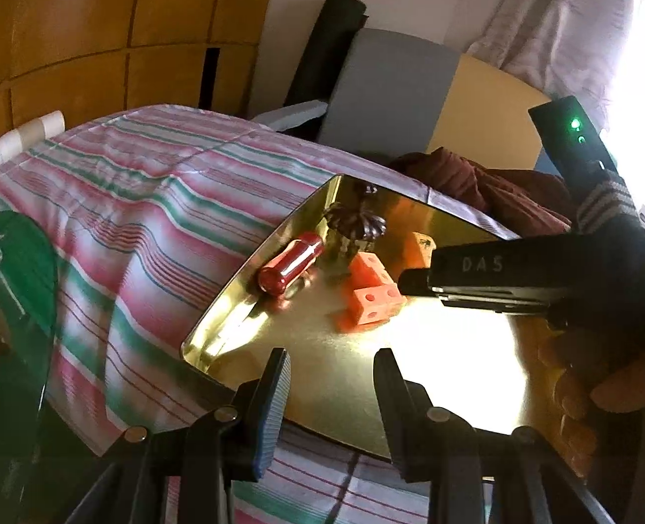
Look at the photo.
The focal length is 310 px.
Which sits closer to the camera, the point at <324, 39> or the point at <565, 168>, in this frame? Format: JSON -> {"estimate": "point at <565, 168>"}
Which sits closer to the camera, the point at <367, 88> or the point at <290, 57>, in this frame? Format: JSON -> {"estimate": "point at <367, 88>"}
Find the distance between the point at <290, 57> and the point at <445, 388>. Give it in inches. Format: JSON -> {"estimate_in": 57.4}
